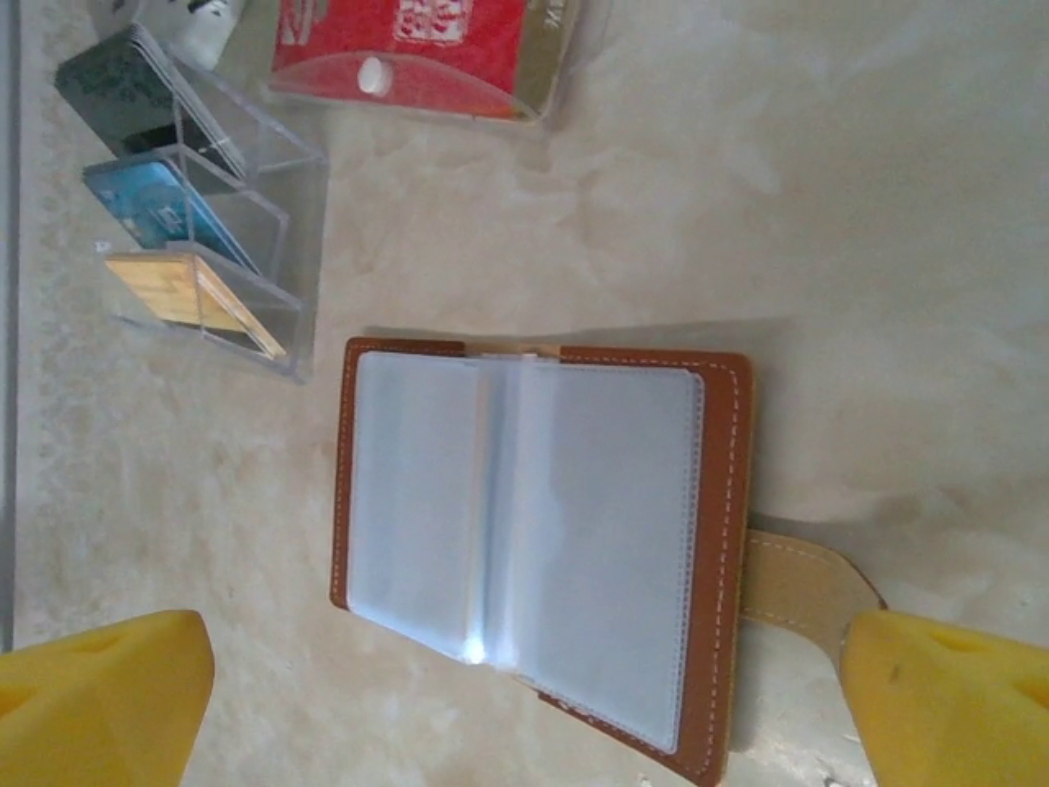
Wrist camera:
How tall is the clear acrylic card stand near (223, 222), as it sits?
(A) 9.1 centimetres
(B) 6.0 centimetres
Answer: (B) 6.0 centimetres
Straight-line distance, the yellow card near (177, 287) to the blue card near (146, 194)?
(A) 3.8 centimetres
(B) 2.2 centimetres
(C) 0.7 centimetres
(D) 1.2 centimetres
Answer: (A) 3.8 centimetres
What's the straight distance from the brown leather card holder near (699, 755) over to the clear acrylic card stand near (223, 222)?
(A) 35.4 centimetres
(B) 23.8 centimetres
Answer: (B) 23.8 centimetres
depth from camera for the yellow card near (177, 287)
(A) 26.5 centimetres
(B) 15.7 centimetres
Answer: (A) 26.5 centimetres
